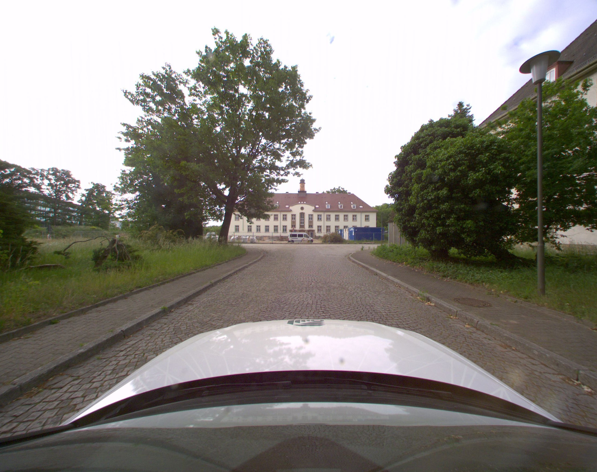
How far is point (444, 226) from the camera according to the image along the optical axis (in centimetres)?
853

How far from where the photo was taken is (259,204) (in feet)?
66.5

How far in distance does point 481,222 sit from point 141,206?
107ft

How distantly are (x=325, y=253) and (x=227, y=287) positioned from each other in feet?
41.4

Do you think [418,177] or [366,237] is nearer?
[418,177]

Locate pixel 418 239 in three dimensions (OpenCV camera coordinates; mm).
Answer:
(5136, 207, 9913)

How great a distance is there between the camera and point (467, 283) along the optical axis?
21.9 ft

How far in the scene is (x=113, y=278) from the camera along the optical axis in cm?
603

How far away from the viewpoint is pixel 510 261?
8.61m

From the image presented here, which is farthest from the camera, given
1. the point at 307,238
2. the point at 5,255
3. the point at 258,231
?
the point at 258,231

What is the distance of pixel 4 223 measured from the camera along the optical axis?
26.8ft

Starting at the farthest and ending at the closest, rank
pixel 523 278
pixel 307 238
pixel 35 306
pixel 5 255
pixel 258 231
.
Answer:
pixel 258 231 > pixel 307 238 > pixel 5 255 > pixel 523 278 > pixel 35 306

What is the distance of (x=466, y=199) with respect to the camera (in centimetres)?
791

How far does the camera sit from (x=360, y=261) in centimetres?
1293

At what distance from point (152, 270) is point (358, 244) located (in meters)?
31.7

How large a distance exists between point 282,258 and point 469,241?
10221 mm

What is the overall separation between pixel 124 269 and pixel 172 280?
5.28 ft

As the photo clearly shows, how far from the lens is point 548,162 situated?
276 inches

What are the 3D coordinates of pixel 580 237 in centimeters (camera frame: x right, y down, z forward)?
(1809, 15, 1453)

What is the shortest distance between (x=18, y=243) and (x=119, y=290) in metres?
6.79

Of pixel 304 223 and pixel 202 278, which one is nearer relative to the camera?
pixel 202 278

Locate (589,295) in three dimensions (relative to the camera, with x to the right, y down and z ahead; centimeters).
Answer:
(560, 117, 437)

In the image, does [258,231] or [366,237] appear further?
[258,231]
